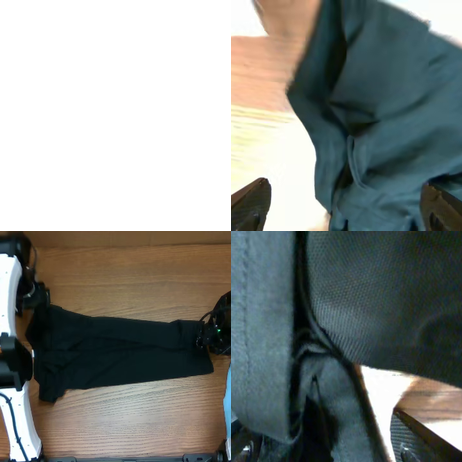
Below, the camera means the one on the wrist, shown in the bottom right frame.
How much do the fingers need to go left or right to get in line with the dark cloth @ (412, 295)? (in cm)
right 2.6

